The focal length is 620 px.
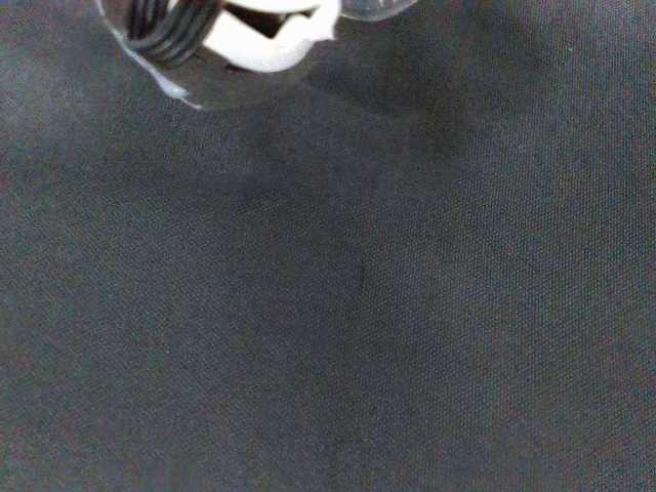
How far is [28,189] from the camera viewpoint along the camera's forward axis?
0.144 metres

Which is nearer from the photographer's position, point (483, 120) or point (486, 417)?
point (486, 417)

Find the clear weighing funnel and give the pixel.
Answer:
(211,57)

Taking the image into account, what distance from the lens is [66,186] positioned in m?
0.144

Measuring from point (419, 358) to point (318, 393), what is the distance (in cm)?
2.3

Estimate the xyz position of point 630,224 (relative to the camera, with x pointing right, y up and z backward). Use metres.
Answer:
(0.072, 0.005, -0.151)

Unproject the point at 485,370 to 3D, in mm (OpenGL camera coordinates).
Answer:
(34, -27, -137)

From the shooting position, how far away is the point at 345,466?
128mm

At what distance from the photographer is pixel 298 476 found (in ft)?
0.417

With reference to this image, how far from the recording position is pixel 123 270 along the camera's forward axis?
0.456 ft

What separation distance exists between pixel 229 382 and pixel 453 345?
0.049 m

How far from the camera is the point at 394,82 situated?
16.0cm

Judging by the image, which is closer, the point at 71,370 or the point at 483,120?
the point at 71,370

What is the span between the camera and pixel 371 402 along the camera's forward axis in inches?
5.24

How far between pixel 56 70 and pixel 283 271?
0.247 ft

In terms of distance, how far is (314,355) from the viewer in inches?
5.34

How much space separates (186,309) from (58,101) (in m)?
0.061
